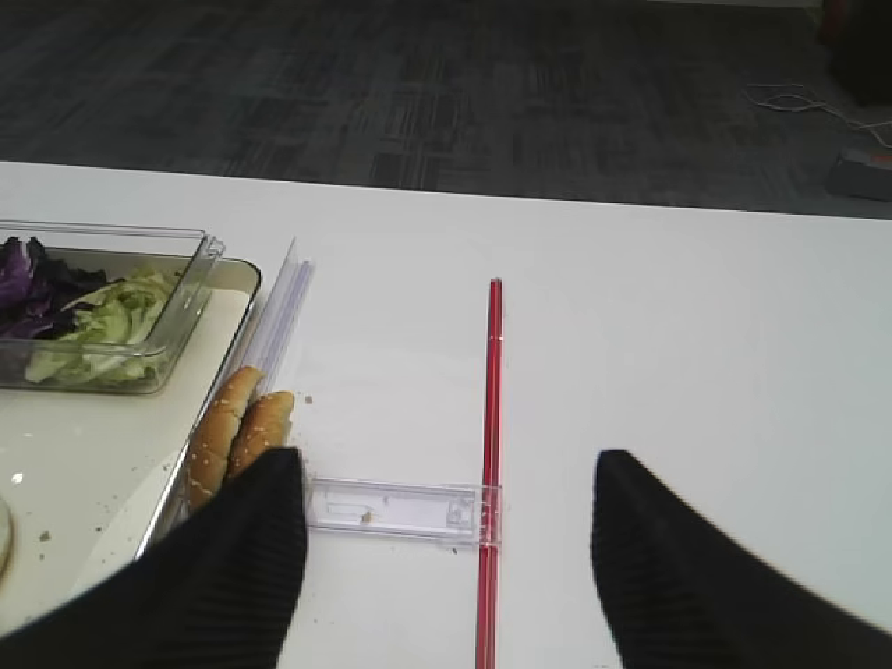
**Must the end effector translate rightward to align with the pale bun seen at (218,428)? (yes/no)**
no

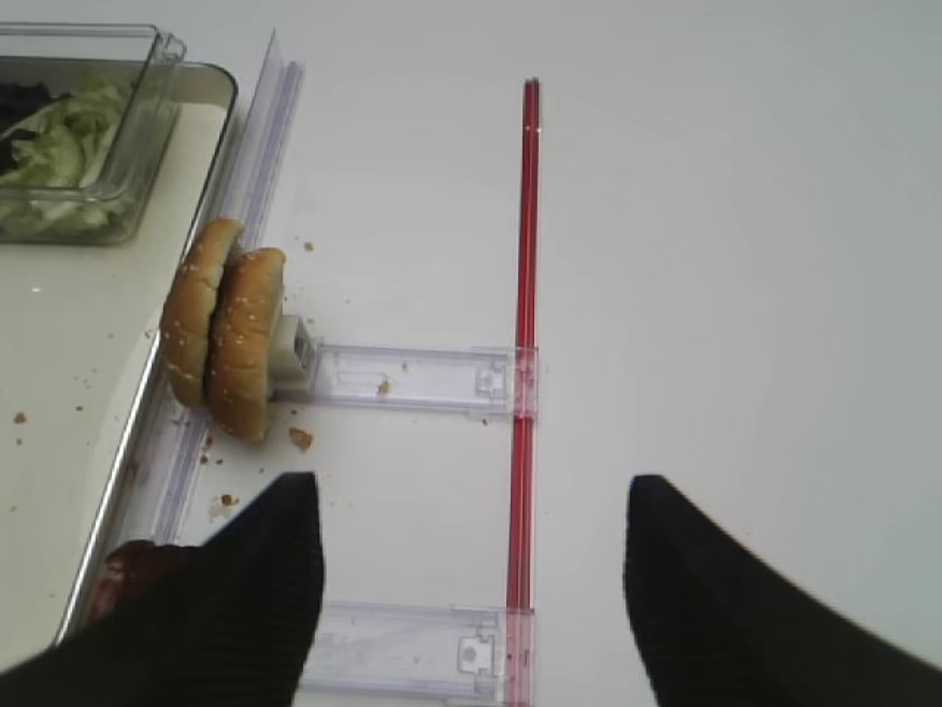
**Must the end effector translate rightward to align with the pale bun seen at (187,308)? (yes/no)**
no

